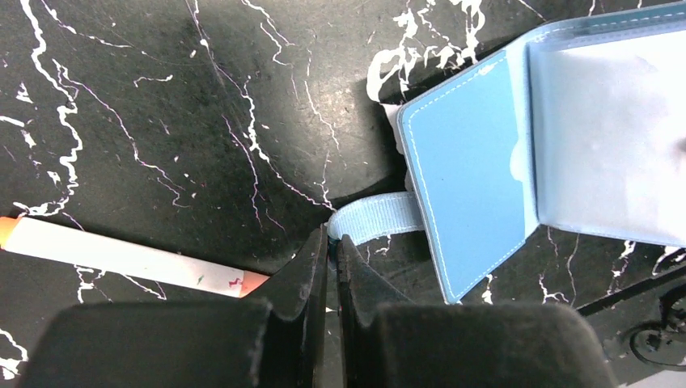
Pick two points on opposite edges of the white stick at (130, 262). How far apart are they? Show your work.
Real size ≈ 1.3 cm
Opposite edges: (128, 275), (134, 244)
Size in pixels = √((134 - 128)² + (275 - 244)²) = 32 px
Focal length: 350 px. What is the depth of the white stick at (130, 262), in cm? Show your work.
Distance = focal length · real size / size in pixels = 350 · 1.3 / 32 = 14.2 cm
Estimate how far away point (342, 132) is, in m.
0.148
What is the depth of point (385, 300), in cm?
7.9
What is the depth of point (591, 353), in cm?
3.1
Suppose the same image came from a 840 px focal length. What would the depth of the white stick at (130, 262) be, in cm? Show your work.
Distance = focal length · real size / size in pixels = 840 · 1.3 / 32 = 34.1 cm
